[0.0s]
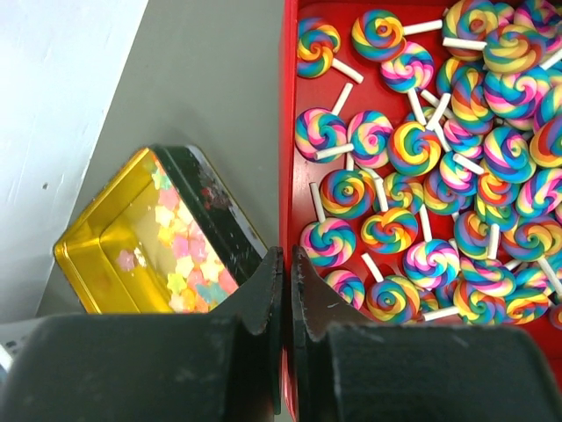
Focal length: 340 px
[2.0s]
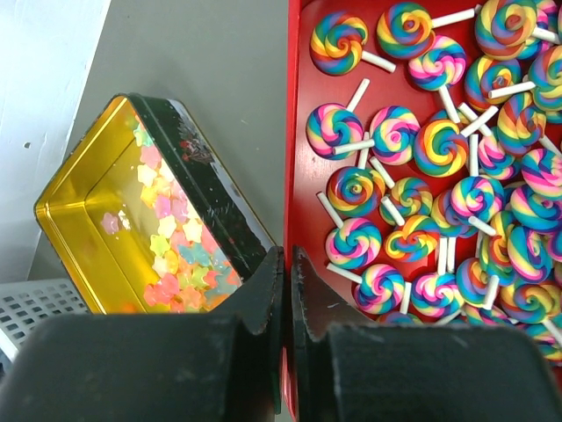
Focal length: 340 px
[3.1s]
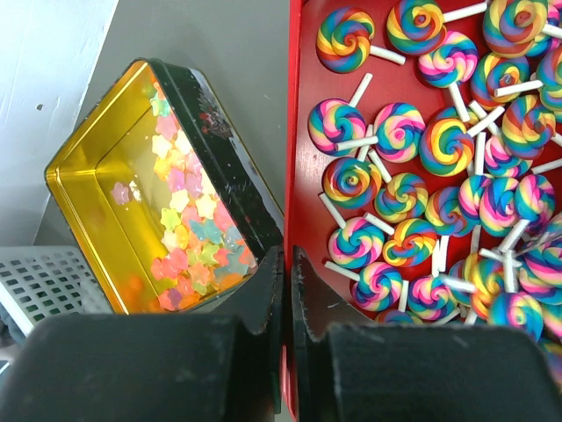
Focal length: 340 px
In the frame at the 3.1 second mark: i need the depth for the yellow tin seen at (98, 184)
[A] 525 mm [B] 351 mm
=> B
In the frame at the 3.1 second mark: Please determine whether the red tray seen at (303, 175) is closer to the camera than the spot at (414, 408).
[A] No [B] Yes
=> A
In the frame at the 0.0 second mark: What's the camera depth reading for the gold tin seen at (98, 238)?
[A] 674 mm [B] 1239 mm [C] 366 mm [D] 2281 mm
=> C
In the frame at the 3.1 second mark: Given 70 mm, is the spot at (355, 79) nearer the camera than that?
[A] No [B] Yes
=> A
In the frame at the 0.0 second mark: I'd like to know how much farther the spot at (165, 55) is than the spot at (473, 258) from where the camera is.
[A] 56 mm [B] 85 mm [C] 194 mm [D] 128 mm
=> D
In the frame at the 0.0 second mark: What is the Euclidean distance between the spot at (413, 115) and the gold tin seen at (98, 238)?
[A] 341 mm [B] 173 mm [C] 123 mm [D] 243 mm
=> A
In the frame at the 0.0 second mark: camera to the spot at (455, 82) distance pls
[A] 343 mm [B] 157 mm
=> B
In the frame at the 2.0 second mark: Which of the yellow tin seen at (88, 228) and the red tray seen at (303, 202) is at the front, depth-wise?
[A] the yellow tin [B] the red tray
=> B
